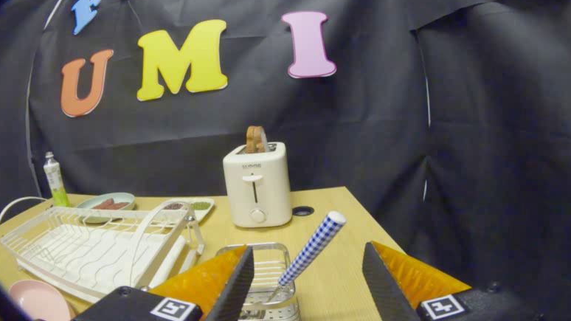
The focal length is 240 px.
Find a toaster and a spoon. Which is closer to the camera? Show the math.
Toaster: pixel (257, 185), depth ≈ 42.9 cm
Spoon: pixel (309, 250), depth ≈ 15.3 cm
Compare the depths: 15.3 < 42.9
Answer: spoon
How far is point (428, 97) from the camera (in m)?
0.79
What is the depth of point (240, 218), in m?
0.44
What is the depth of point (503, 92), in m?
0.44
